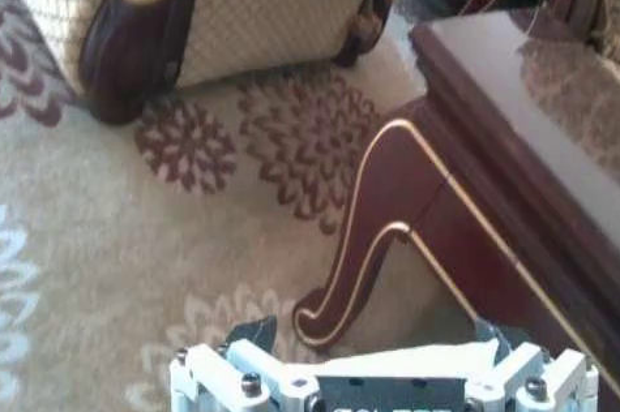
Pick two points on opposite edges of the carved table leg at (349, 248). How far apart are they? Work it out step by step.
Real span ≈ 38.4 cm
Endpoints: (296, 331), (418, 144)
Span in the image = √((418 − 296)² + (331 − 144)²) = 223 px
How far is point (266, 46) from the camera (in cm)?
106.7
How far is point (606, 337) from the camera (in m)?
0.493
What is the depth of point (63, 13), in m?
0.709
